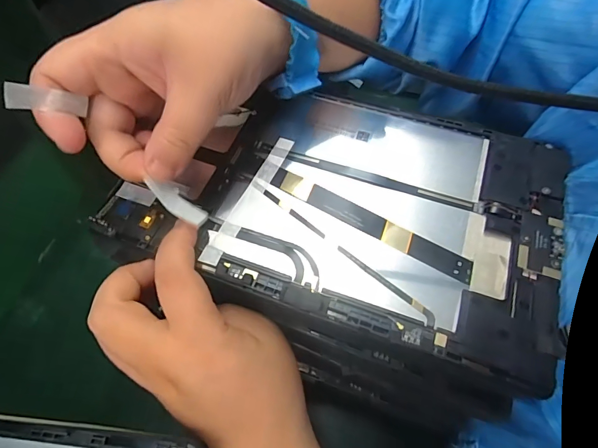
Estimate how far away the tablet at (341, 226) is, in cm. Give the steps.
Edge pixels: (89, 222), (562, 334)
True size ~ 27.3 cm
Size in the image = sqrt((562 - 89)**2 + (334 - 222)**2) = 486 px
Focal length ~ 390 px
Distance = focal length * true size / size in the image = 390 * 27.3 / 486 = 21.9 cm
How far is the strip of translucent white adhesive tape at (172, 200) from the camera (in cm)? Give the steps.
Edge pixels: (147, 177), (200, 226)
True size ~ 3.6 cm
Size in the image = sqrt((200 - 147)**2 + (226 - 177)**2) = 72 px
Distance = focal length * true size / size in the image = 390 * 3.6 / 72 = 19.5 cm
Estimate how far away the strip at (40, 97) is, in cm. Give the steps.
Edge pixels: (3, 95), (88, 104)
True size ~ 3.7 cm
Size in the image = sqrt((88 - 3)**2 + (104 - 95)**2) = 85 px
Distance = focal length * true size / size in the image = 390 * 3.7 / 85 = 17.0 cm
